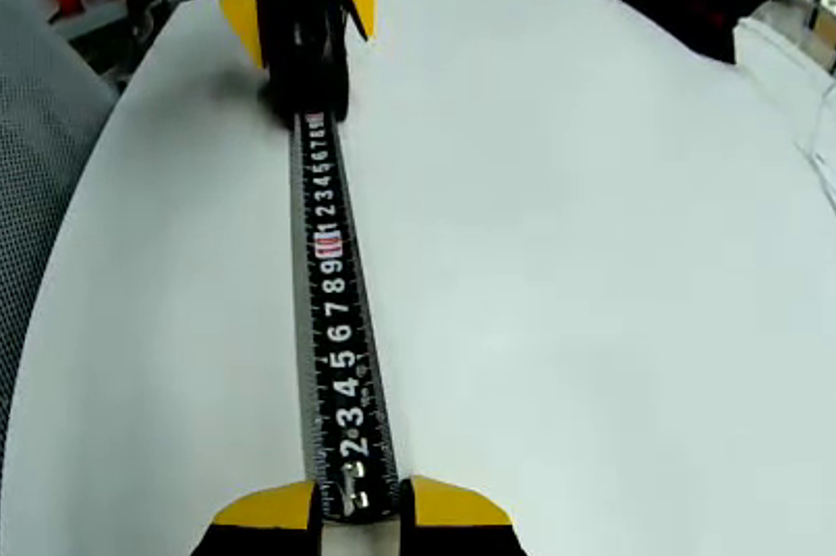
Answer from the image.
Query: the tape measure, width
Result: 1 in
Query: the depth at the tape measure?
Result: 5 in
